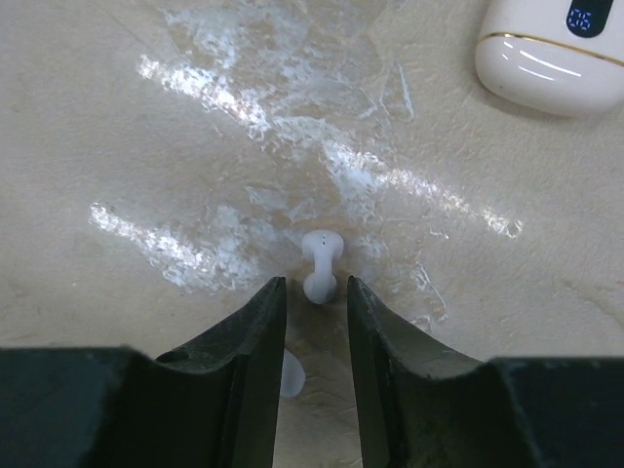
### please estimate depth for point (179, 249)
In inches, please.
approximately 6.1 inches

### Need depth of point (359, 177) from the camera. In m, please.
approximately 0.149 metres

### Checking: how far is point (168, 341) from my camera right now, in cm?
approximately 15.8 centimetres

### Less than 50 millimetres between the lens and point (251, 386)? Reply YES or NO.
NO

